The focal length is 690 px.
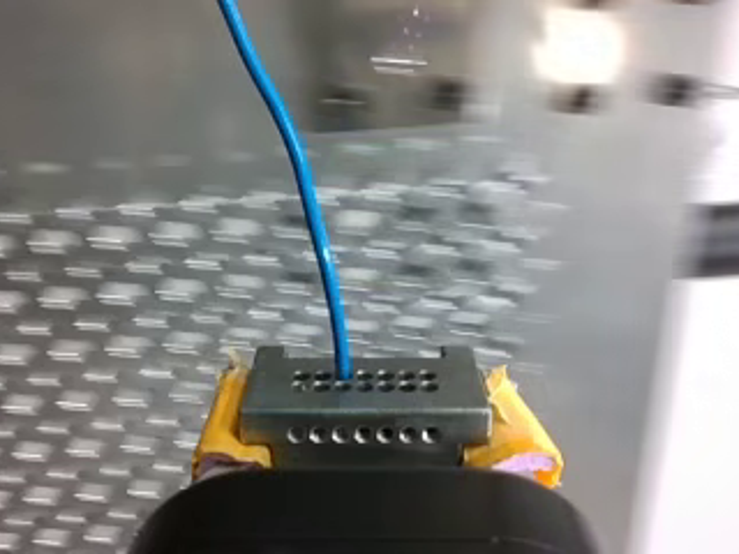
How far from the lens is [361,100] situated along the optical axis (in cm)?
21.4

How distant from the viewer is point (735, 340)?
0.266 meters

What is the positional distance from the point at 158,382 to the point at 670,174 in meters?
0.186

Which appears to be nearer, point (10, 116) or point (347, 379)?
point (347, 379)

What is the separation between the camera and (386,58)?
0.686 feet

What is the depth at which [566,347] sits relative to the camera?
0.812 ft

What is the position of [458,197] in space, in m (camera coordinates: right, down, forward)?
(0.029, -0.026, 0.227)

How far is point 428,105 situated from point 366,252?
0.169 ft

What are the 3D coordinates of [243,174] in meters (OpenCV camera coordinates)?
(-0.040, -0.033, 0.222)

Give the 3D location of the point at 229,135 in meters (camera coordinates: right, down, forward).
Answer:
(-0.044, -0.044, 0.217)

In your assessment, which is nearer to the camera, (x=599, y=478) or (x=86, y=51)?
(x=86, y=51)

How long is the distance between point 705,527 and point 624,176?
6.59 inches

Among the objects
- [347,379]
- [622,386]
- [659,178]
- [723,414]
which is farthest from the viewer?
[723,414]

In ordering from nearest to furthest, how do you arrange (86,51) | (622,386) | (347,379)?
(347,379)
(86,51)
(622,386)

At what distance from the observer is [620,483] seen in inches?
10.56

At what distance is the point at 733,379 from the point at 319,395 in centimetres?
21.9

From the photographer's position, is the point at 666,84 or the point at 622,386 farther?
the point at 622,386

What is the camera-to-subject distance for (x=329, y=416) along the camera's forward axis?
0.110 m

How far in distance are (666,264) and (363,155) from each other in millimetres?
109

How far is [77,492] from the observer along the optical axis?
0.851ft

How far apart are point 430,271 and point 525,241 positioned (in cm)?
3.3

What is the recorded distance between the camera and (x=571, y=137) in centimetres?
22.2

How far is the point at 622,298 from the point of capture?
9.52 inches
